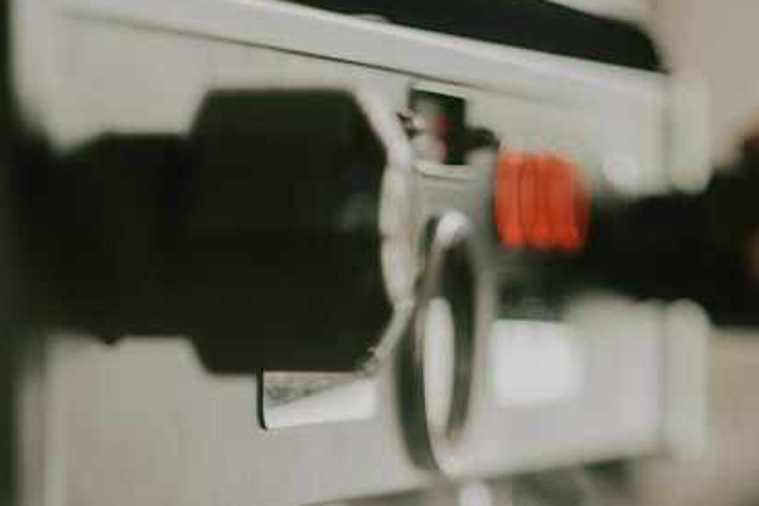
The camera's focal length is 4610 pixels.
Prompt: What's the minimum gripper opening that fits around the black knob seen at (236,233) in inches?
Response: ~2.2 in

